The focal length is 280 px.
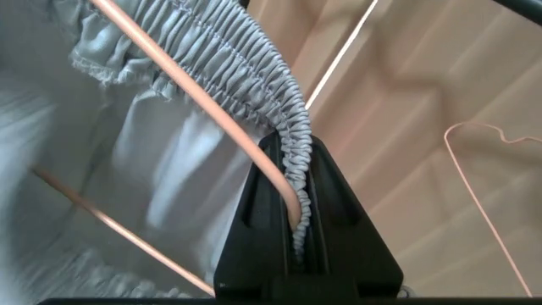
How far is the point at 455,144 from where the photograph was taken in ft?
1.597

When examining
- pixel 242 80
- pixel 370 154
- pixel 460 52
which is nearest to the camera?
pixel 242 80

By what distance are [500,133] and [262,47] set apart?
50.2cm

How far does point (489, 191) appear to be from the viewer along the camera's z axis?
482 millimetres

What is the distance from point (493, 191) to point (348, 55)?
366 mm

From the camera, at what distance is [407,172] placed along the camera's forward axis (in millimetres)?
560

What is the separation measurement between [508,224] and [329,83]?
427mm

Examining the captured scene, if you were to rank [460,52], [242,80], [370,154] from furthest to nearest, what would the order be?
[370,154] > [460,52] > [242,80]

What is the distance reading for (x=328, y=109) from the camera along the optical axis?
2.025ft

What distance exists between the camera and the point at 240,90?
12.4 cm

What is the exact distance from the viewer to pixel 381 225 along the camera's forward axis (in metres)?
0.649

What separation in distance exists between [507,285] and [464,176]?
243 millimetres

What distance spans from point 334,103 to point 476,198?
0.327 metres

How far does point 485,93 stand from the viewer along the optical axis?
43.0 cm

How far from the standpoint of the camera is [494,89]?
16.58 inches

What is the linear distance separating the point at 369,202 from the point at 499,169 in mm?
261

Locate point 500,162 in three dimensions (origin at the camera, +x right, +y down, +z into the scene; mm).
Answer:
(394, 14, 455)

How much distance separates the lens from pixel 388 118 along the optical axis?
540 millimetres

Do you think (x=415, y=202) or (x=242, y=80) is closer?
(x=242, y=80)

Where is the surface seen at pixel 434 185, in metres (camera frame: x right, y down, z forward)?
(0.330, 0.062, 0.536)

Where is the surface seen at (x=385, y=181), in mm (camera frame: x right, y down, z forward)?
(258, 61, 599)

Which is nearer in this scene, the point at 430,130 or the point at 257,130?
the point at 257,130
